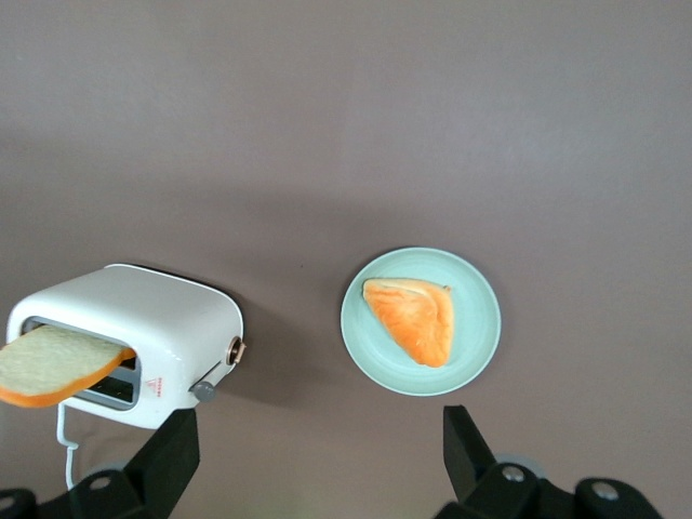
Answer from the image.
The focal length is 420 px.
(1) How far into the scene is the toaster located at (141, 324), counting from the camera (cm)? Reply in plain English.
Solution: The camera sees the toaster located at (141, 324) at a depth of 44.6 centimetres.
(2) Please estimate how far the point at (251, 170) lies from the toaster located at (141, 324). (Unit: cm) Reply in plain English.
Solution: Measured in 3D, the distance from the point at (251, 170) to the toaster located at (141, 324) is 22.9 centimetres.
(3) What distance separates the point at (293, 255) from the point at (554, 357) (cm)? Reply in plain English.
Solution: The distance from the point at (293, 255) to the point at (554, 357) is 36.1 centimetres.
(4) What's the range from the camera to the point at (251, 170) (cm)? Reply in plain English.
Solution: Relative to the camera, the point at (251, 170) sits at a depth of 53.7 centimetres.
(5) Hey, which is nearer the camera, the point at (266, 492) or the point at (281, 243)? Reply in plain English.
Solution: From the camera's viewpoint, the closer of the point at (266, 492) and the point at (281, 243) is the point at (281, 243).
